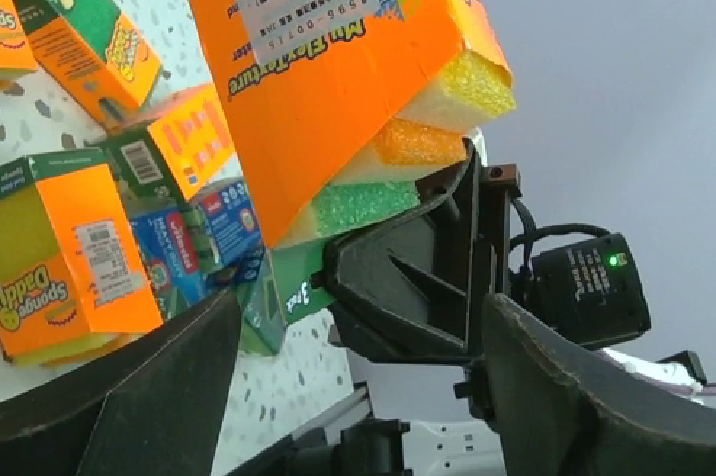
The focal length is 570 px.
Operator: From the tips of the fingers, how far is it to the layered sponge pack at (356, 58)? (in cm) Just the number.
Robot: 6.2
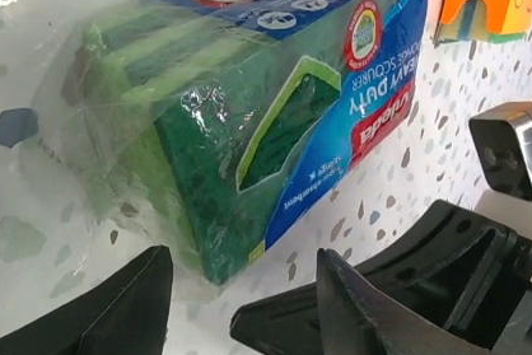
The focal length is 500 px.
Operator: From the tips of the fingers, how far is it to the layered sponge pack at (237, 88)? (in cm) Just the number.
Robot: 5.1
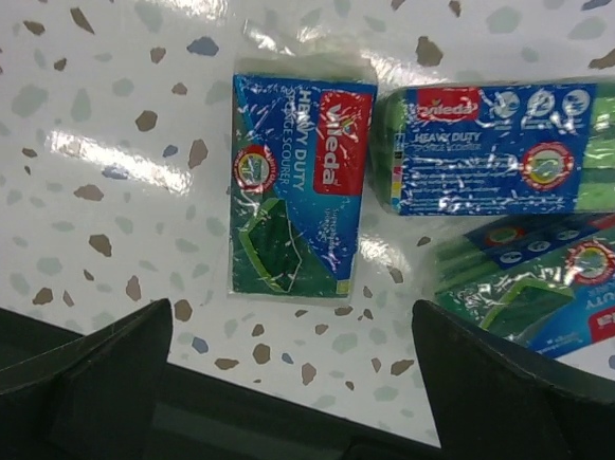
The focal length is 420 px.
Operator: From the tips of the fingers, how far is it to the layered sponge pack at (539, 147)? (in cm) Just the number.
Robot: 15.2
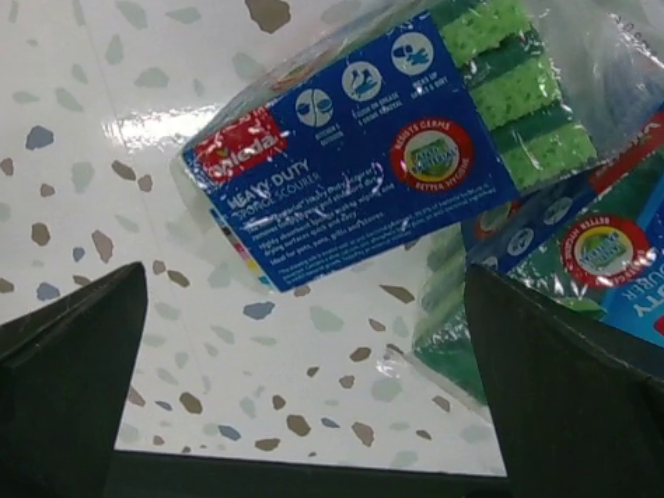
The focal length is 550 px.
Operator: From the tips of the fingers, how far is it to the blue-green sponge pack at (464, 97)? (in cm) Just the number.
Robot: 6.8
